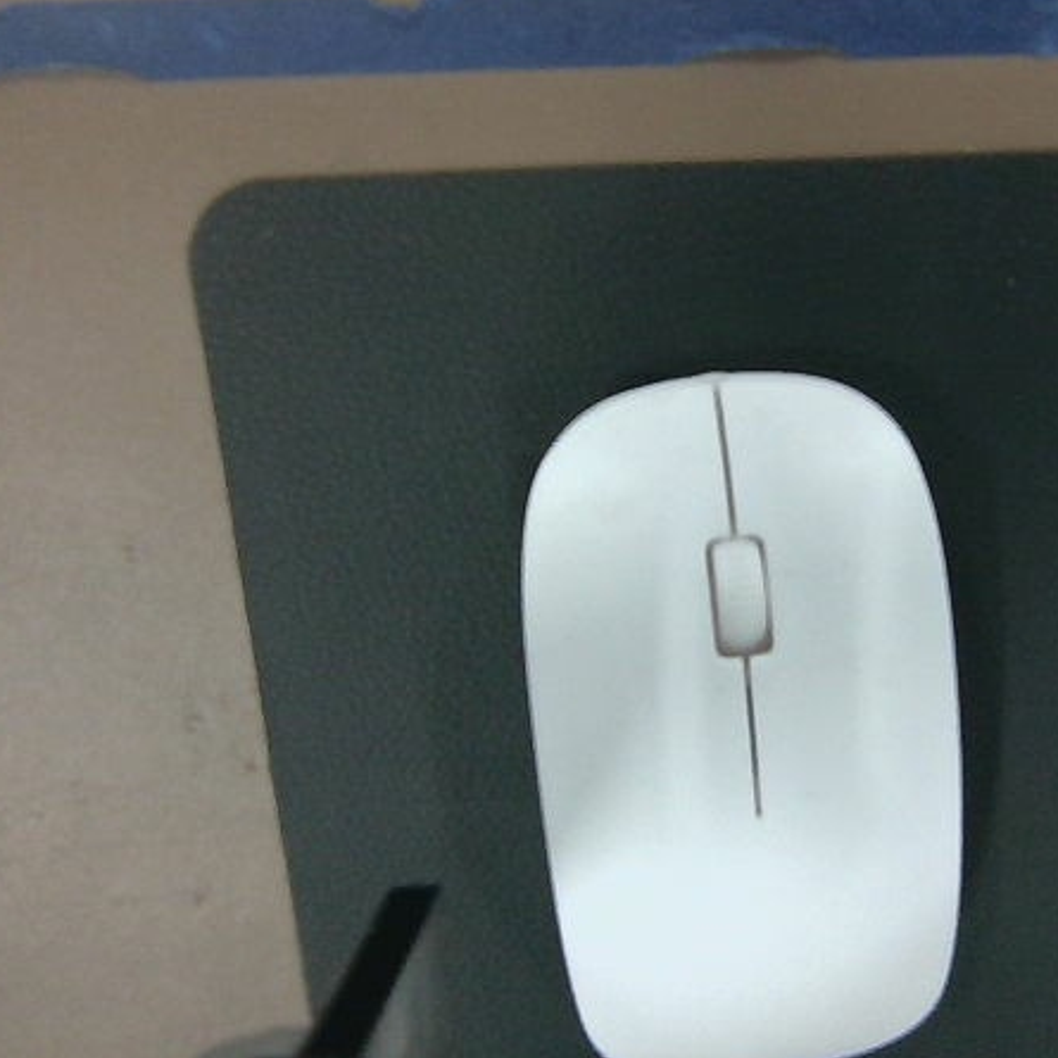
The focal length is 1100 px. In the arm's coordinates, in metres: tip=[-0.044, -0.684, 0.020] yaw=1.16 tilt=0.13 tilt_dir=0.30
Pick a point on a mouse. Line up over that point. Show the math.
Mouse: at (742, 638)
Spot straight below the gripper: (778, 907)
Error right in the image ~ -0.006 m
Error up in the image ~ 0.043 m
Image right, in the arm's axes = (cos(yaw), sin(yaw)) = (cos(1.16), sin(1.16)) = (0.399, 0.917)
Image up, in the arm's axes = (-sin(yaw), cos(yaw)) = (-0.917, 0.399)
Move = error right * image right + error up * image up = -0.006 * (0.399, 0.917) + 0.043 * (-0.917, 0.399) = (-0.042, 0.012) m
Goal = tip + move = (-0.044, -0.684) + (-0.042, 0.012) = (-0.086, -0.672) m
Length of the move = sqrt((-0.042)**2 + 0.012**2) = 0.044 m
Lined up already (within 0.02 m)? 0.044 >= 0.02, so no
